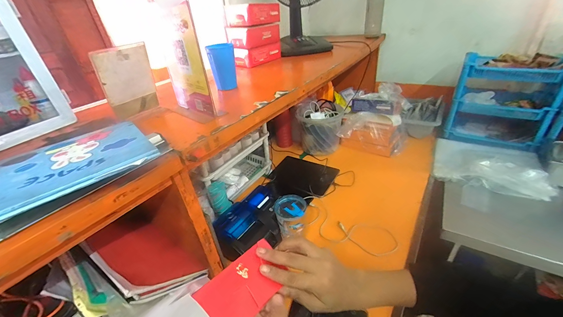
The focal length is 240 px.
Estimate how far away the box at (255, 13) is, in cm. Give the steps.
Endpoints: (225, 16), (279, 13)
Physical size ≈ 19.2 cm
Size in the image = √((279 - 225)² + (16 - 13)²) = 54 px
Distance from the camera = focal length × physical size / size in the image = 240 × 19.2 / 54 = 85.3 cm
